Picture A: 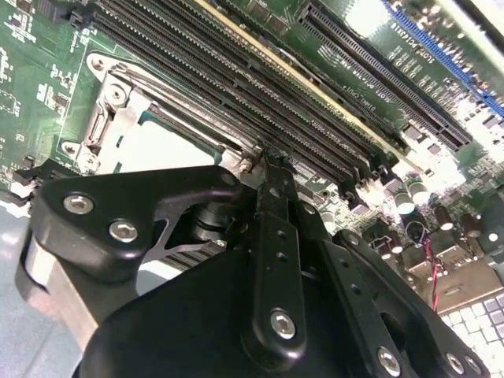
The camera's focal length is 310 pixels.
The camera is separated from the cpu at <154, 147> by 15.1 centimetres.
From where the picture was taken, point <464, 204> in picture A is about 16.3 centimetres away.
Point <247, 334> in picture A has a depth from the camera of 6.1 centimetres.
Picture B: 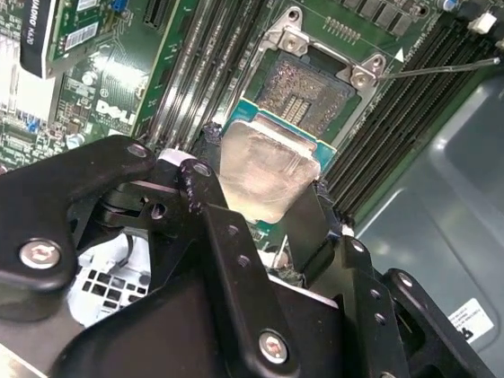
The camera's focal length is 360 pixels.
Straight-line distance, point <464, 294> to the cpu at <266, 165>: 12.0 centimetres.
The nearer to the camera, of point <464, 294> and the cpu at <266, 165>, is the cpu at <266, 165>.
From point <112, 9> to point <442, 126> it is 20.8 centimetres.
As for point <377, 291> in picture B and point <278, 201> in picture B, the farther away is point <278, 201> in picture B.
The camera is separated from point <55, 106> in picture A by 15.1 centimetres.
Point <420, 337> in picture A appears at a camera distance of 8.3 centimetres.
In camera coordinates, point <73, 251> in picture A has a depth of 6.6 centimetres.
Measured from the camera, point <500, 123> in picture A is 13.3 centimetres away.
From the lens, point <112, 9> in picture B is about 17.9 centimetres away.
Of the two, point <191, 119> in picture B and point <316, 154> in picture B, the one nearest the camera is point <316, 154> in picture B.
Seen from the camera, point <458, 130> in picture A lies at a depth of 12.7 centimetres.
